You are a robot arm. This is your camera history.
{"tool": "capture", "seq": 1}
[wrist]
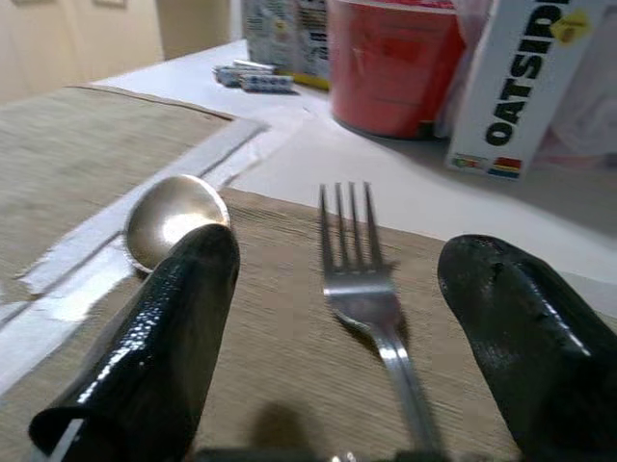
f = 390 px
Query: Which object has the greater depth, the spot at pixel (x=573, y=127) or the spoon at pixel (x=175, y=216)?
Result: spot at pixel (x=573, y=127)
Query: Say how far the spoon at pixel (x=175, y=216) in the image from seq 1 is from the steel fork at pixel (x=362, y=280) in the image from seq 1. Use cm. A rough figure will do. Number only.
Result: 9
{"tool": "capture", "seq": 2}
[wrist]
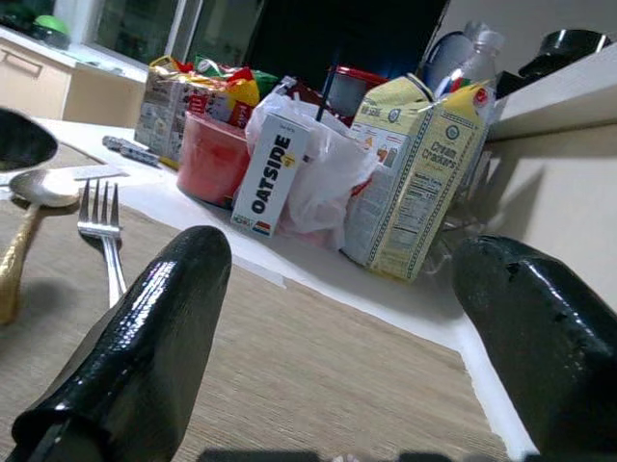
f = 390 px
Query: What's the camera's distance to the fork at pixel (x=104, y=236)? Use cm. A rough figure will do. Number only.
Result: 26
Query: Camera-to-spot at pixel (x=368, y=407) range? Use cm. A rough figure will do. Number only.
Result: 19
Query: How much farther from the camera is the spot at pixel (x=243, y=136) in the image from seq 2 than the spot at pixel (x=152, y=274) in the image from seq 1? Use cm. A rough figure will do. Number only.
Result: 33
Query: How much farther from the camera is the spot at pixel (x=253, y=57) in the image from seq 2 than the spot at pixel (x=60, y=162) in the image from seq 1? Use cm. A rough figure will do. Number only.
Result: 45
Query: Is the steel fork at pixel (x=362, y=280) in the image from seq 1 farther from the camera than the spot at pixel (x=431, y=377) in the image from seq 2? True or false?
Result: False
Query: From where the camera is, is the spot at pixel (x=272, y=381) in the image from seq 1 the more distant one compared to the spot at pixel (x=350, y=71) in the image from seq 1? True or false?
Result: False
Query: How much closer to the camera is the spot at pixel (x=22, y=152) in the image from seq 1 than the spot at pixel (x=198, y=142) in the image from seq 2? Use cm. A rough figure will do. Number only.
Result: 19
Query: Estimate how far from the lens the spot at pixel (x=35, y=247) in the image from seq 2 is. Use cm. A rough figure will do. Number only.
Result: 22
